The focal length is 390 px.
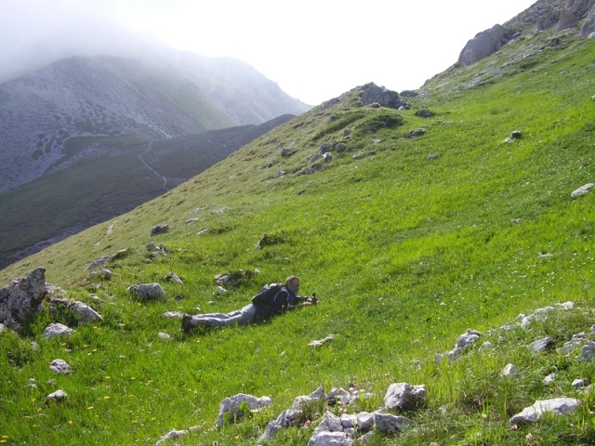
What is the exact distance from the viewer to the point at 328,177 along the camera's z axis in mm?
38281

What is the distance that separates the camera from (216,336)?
15117 mm

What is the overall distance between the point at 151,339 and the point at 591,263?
15.2 metres

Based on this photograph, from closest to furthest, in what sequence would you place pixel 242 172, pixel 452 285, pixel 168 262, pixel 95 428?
pixel 95 428, pixel 452 285, pixel 168 262, pixel 242 172

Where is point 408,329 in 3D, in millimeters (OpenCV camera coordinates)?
(3548, 3399, 12375)

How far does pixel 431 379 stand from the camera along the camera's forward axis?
6.80 m

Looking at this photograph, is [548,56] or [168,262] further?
[548,56]

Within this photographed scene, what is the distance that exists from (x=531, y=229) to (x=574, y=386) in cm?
1256

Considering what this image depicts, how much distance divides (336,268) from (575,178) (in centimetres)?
1238

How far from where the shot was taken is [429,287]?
15039mm

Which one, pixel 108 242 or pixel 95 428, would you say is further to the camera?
pixel 108 242

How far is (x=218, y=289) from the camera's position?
19.7 m

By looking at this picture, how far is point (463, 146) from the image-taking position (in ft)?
107

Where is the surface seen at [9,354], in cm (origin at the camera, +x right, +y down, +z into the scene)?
(-883, 404, 1189)

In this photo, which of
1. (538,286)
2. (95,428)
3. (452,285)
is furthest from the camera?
(452,285)

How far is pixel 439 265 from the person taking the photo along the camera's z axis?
16.5 meters

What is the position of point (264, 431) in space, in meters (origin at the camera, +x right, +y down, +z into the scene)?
(-0.59, 3.74, 6.95)

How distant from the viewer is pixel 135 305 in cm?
1659

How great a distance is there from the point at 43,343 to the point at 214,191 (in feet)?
148

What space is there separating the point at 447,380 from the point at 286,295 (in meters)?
11.2

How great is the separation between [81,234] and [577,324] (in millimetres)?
78347

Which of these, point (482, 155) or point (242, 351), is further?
point (482, 155)

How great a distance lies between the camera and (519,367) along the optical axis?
6133mm
